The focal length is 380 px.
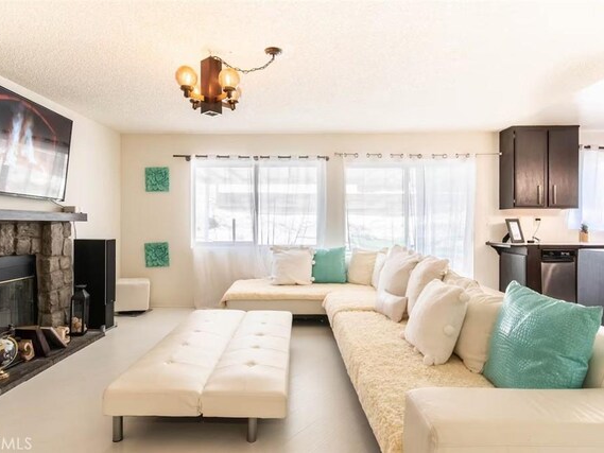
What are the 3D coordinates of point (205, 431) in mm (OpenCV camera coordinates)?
(-538, 1141, 2118)

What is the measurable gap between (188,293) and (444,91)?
4036mm

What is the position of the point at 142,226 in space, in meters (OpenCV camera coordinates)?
(-2.22, 0.00, 5.29)

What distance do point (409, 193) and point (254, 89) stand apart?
272 cm

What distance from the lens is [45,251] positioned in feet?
11.7

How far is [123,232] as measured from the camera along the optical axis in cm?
529

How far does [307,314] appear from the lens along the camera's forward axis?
4251 millimetres

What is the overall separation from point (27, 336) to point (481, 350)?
3385 mm

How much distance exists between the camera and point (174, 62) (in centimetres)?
291

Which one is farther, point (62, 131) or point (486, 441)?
point (62, 131)

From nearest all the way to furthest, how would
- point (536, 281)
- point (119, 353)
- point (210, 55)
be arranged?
point (210, 55) < point (119, 353) < point (536, 281)

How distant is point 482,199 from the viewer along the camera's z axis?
17.4 ft

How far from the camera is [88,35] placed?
2.48 m

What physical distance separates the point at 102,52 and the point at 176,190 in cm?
268

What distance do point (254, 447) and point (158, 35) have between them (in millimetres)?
2542

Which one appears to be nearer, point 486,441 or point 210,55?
point 486,441

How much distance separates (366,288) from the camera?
4441 millimetres

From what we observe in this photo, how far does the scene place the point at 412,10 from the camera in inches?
86.3

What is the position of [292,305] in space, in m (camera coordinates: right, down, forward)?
(-0.11, 0.87, 4.25)

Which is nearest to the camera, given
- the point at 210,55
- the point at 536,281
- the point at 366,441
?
the point at 366,441

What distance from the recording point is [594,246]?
4743mm

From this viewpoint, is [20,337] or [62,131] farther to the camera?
[62,131]

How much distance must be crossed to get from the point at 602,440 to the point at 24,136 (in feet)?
13.2
